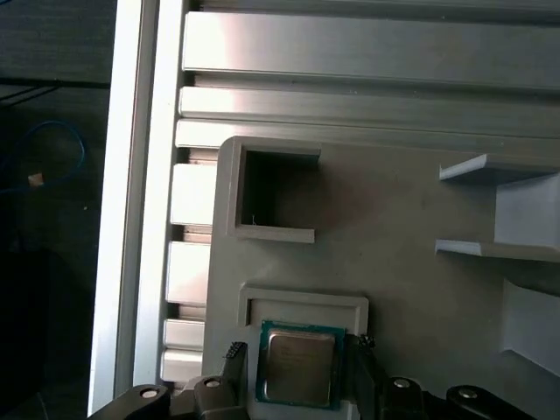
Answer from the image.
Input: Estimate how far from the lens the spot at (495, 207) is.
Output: 16.4 centimetres
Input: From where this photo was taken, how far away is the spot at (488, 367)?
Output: 16.3 centimetres
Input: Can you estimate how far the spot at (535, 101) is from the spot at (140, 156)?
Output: 20.3 centimetres
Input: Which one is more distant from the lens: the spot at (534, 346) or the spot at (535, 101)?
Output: the spot at (535, 101)
